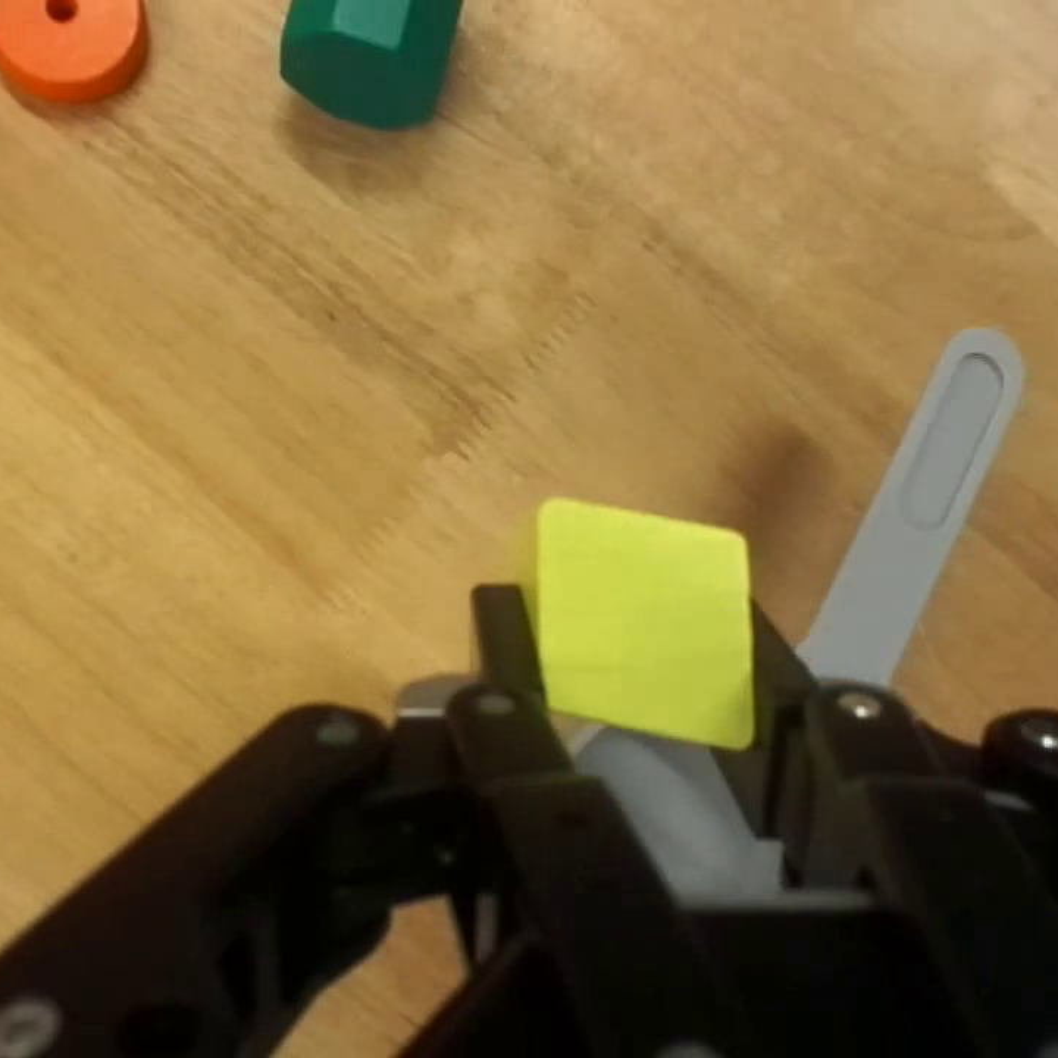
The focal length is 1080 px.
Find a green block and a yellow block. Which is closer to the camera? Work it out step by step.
Green block: pixel (360, 46), depth ≈ 23.3 cm
Yellow block: pixel (635, 578), depth ≈ 15.4 cm
Depths: 15.4 < 23.3
Closer: yellow block
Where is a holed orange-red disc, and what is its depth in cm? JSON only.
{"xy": [60, 71], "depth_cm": 24.9}
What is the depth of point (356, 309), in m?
0.265
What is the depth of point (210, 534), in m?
0.258
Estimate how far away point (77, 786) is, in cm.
25.1
